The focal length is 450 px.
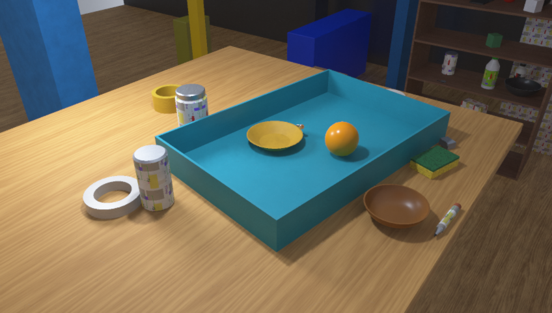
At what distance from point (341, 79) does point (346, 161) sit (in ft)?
1.205

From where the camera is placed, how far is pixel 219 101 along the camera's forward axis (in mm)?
1339

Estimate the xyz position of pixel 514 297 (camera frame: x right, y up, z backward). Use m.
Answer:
(0.918, -0.540, -1.718)

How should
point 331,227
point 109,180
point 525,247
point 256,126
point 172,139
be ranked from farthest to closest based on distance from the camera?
point 525,247 > point 256,126 > point 172,139 > point 109,180 > point 331,227

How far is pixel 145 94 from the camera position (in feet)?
4.524

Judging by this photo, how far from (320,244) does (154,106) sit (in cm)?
70.0

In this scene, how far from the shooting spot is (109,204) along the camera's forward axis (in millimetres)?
882

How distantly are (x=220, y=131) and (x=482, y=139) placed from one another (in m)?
0.672

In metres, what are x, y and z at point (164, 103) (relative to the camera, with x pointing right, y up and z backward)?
(-0.313, 0.149, -1.252)

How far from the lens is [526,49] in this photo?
2.248 m

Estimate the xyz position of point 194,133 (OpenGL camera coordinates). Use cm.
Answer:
(-19.8, 5.6, -108.0)

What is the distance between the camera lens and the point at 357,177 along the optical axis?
2.965ft

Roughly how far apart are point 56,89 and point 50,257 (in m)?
1.425

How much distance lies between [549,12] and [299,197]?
1.806 m

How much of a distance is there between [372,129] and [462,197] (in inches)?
12.65

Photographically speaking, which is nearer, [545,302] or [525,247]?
[545,302]

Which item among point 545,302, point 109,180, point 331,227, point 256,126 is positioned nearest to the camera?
point 331,227

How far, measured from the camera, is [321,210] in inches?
33.69

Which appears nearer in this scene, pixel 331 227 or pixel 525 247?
pixel 331 227

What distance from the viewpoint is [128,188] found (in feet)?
3.125

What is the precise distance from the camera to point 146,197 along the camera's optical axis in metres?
0.879

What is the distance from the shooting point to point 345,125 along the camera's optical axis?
1.035 metres
